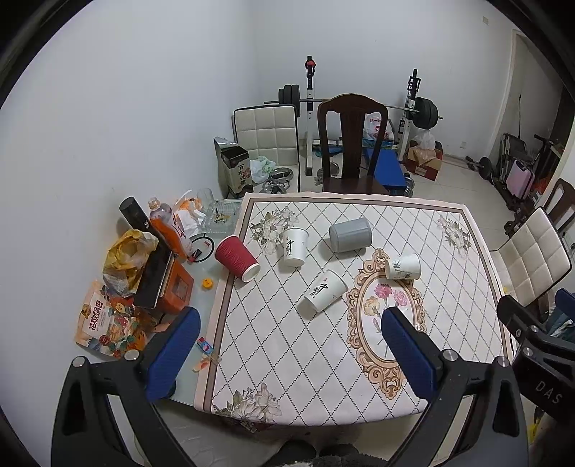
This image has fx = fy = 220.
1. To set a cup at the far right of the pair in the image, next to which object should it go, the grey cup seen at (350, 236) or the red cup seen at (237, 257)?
the grey cup
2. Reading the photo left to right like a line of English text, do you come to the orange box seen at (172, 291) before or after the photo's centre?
before
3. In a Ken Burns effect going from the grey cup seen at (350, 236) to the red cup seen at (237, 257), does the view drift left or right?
left
